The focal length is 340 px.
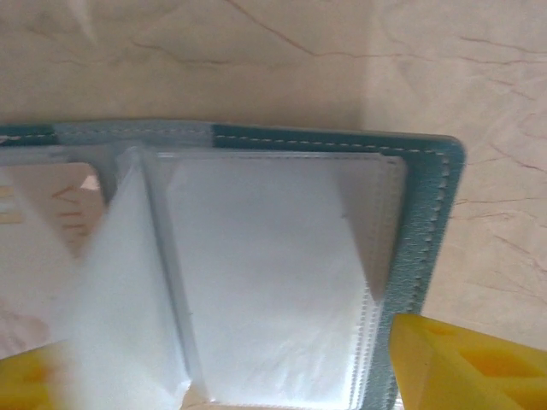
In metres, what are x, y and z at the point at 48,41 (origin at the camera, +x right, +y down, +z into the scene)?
(-0.052, -0.039, 0.079)

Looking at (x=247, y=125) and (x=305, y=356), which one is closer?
(x=247, y=125)

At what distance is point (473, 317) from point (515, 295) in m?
0.017

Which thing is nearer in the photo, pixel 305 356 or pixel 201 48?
pixel 201 48

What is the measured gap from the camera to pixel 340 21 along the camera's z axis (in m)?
0.080

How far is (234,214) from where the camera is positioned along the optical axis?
97 mm

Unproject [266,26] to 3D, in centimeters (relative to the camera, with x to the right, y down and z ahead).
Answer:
(-0.1, -4.3, 8.0)

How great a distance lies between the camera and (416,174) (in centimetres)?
9.1

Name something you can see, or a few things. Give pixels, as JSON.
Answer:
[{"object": "clear plastic sleeves", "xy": [265, 273]}]

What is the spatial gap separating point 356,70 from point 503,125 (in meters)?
0.046

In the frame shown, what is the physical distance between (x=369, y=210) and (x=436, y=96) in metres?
0.035

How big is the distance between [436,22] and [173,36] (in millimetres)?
63

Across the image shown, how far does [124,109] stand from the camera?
8.7cm

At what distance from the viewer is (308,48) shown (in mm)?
82

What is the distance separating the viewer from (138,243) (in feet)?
0.306

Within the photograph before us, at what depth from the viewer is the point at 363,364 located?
0.124 m

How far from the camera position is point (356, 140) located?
0.087 metres
